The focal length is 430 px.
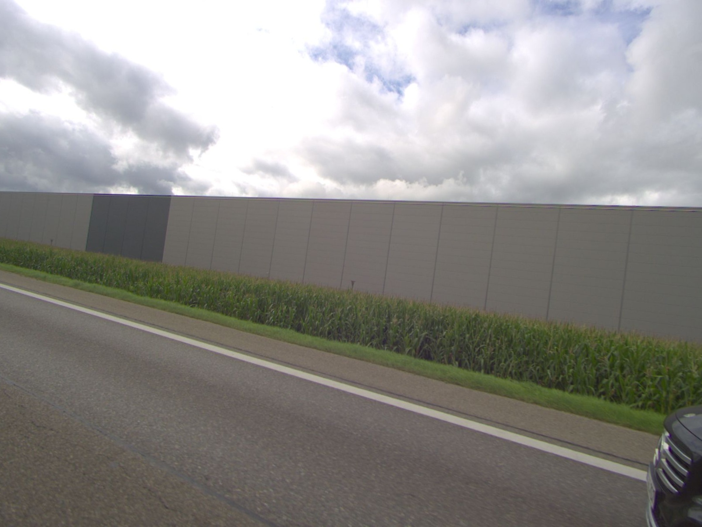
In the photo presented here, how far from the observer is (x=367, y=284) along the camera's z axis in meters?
64.3

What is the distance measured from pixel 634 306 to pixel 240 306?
45.8 metres

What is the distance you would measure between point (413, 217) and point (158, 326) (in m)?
54.8

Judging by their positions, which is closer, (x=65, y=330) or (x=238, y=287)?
(x=65, y=330)

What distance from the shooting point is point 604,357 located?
36.9 ft

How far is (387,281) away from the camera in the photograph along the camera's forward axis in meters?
62.7

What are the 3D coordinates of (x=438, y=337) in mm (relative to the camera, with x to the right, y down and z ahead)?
(2845, 2294, 13878)

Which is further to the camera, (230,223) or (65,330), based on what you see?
(230,223)

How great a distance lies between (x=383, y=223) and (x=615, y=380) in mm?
53960

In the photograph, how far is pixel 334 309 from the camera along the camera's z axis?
53.0 feet

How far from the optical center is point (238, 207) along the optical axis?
80.3 metres

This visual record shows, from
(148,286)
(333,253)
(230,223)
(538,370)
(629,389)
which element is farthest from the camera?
(230,223)

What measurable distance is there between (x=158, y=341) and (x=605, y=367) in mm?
10893

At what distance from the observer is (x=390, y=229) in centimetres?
6329

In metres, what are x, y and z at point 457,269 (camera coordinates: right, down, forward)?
(14.17, 0.74, 57.39)

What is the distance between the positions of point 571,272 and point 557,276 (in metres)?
1.55

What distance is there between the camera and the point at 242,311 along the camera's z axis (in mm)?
17834

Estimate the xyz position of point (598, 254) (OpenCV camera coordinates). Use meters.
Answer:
(28.21, -0.97, 49.04)

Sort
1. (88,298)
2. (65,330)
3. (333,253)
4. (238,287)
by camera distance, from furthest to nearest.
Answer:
(333,253), (238,287), (88,298), (65,330)

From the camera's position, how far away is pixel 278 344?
8.91 m

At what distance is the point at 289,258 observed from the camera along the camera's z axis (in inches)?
2861

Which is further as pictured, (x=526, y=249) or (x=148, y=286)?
(x=526, y=249)

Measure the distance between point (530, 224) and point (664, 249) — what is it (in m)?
13.9
